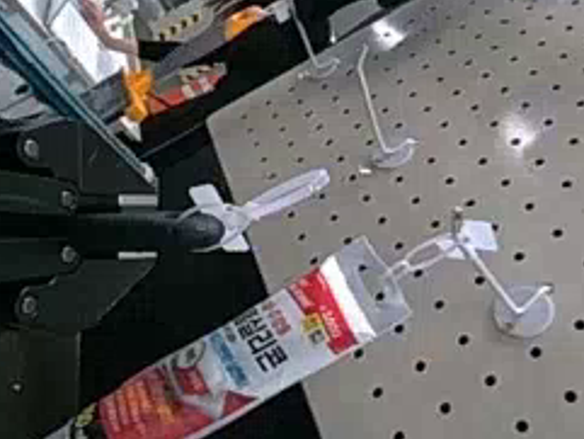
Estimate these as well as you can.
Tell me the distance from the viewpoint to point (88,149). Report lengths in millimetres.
It's roughly 142 millimetres from the lens.
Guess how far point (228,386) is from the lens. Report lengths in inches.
Approximately 9.1 inches.
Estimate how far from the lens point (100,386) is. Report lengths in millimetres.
That's 603 millimetres.
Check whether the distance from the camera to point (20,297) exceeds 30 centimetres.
no
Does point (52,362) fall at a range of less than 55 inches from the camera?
yes
